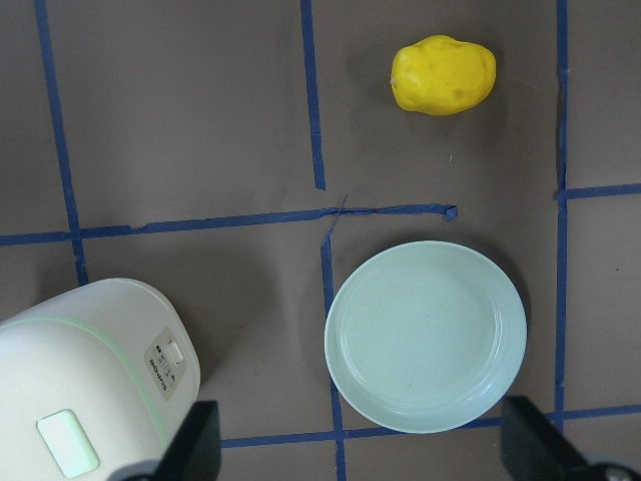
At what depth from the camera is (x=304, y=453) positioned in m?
0.50

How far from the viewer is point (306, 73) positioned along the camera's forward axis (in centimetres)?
43.5

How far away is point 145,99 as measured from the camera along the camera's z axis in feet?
1.43

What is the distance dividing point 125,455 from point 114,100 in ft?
1.02

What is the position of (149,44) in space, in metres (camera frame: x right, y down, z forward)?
(-0.164, -0.179, 0.428)

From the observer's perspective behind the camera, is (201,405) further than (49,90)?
No

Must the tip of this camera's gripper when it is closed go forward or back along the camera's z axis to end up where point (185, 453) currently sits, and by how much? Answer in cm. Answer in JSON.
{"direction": "back", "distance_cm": 4.5}

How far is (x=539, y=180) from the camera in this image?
0.46m

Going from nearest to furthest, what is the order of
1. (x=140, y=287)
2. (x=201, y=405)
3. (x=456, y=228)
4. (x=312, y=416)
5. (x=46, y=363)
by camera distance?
(x=201, y=405)
(x=46, y=363)
(x=140, y=287)
(x=456, y=228)
(x=312, y=416)

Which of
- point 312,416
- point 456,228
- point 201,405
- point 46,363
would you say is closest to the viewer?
point 201,405

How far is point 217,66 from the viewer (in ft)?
1.42

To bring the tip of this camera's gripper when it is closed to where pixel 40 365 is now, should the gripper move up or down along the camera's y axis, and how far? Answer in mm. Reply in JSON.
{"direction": "down", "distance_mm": 21}

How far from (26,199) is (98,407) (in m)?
0.26

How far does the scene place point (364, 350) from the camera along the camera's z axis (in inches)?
18.64

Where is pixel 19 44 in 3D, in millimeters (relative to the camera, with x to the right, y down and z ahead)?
(-285, -179, 426)

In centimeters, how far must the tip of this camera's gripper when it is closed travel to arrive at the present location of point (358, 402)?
32.9

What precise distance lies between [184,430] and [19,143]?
0.43 metres

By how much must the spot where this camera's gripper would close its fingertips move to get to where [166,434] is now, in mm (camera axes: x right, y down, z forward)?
(-128, 85, 180)

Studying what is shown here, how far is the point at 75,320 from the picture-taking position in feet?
1.05

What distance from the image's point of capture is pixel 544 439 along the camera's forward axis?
11.9 cm

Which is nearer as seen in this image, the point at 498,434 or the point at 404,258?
the point at 404,258

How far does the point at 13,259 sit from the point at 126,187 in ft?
0.45

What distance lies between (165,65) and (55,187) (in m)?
0.16

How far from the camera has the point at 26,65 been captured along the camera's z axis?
0.43 meters

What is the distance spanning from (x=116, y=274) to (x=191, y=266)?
76mm

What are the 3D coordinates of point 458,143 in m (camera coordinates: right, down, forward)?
(0.128, -0.091, 0.449)
